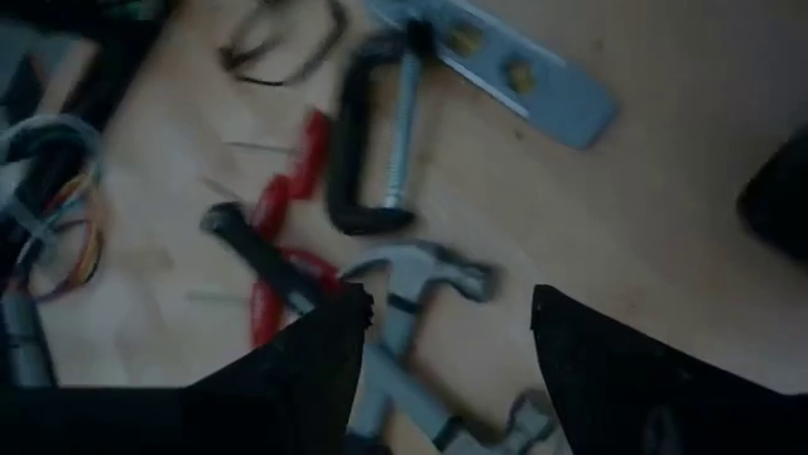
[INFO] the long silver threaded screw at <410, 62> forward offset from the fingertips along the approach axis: 20.8 cm
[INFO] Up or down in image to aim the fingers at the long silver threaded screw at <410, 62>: up
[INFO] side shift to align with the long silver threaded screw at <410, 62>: 0.8 cm to the left
